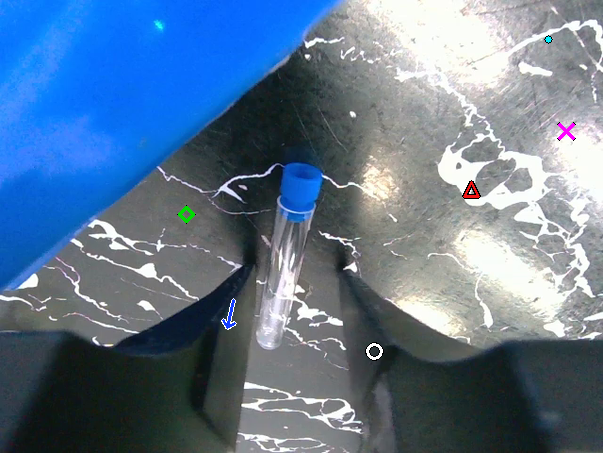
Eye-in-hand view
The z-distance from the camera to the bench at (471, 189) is 130mm.
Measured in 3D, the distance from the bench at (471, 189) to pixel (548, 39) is 49mm.
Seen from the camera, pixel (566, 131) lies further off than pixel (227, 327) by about 30mm.
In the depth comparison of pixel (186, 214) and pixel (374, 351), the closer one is pixel (374, 351).
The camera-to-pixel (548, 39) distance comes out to 103mm.
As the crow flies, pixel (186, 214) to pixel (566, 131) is 133mm.
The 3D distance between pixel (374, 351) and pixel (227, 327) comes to 36mm.
